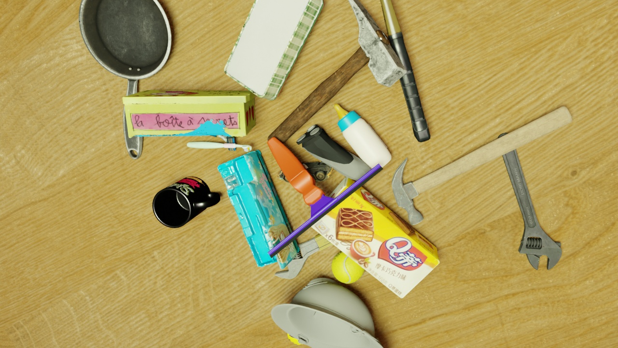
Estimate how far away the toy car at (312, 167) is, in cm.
87.2
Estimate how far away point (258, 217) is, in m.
0.81
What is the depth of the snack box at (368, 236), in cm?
84.5
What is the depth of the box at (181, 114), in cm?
83.1
